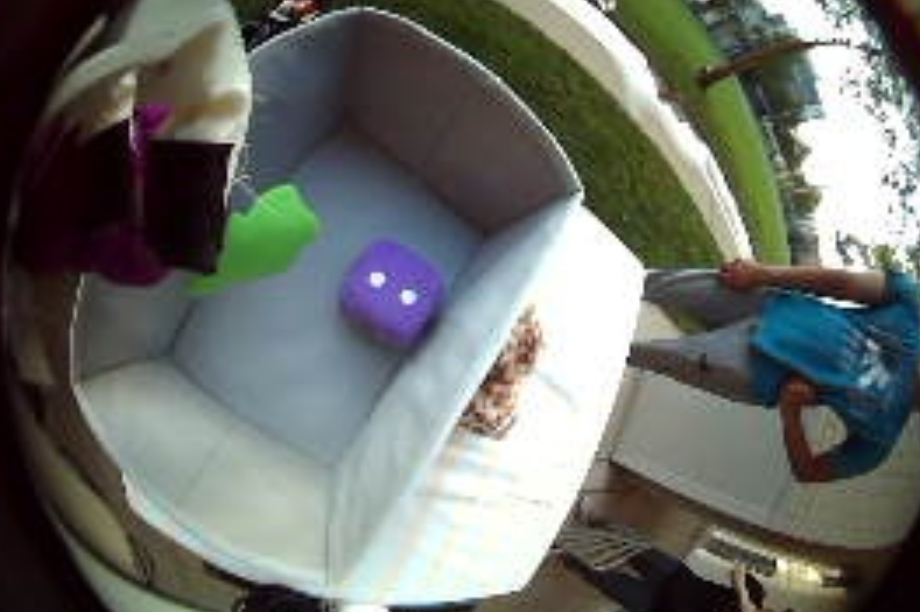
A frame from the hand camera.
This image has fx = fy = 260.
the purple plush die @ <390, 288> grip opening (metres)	0.075
